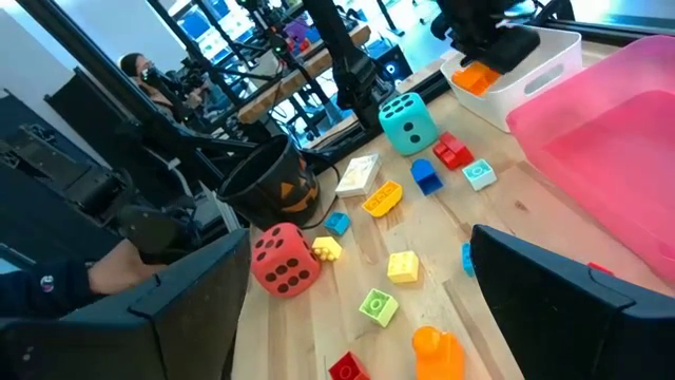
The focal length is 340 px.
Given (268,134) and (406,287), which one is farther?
(268,134)

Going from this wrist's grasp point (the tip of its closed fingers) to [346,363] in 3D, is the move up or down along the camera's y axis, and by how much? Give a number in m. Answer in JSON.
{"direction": "down", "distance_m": 0.169}

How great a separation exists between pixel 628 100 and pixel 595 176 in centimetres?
13.4

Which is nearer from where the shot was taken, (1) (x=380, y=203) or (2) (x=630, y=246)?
(2) (x=630, y=246)

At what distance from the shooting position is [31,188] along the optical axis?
255.6 cm

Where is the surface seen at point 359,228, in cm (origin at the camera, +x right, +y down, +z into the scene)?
(3.7, 6.5, 55.4)

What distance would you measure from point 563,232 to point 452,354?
0.576ft

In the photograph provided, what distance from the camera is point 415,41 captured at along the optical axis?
10.905 feet

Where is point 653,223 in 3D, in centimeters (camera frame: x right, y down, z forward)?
(29.4, 3.3, 31.6)

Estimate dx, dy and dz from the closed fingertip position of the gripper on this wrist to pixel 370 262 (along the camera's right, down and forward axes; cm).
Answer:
(3.8, 8.7, 37.7)

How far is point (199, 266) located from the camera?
0.256ft

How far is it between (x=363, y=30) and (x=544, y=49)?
1263 millimetres

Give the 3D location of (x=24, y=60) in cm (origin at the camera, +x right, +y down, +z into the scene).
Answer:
(-298.7, -121.6, 326.5)

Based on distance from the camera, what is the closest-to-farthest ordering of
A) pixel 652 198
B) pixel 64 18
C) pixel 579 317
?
1. pixel 579 317
2. pixel 652 198
3. pixel 64 18

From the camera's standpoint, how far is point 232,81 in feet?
6.750

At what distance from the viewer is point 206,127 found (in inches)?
73.69

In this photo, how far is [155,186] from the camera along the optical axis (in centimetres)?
361.0

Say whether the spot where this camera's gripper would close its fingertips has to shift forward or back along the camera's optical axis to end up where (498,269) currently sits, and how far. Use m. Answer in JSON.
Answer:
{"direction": "back", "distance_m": 0.018}

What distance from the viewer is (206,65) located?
191.5 centimetres

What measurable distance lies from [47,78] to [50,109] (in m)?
0.296

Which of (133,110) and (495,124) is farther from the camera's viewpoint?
(133,110)

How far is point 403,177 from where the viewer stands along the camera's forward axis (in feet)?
1.923

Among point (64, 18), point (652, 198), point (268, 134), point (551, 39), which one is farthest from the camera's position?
point (268, 134)

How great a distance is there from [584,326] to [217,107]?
7.300 ft

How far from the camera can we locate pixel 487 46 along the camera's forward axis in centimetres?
50.0

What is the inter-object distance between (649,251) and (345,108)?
1.808 feet

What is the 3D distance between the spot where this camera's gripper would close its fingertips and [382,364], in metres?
0.313
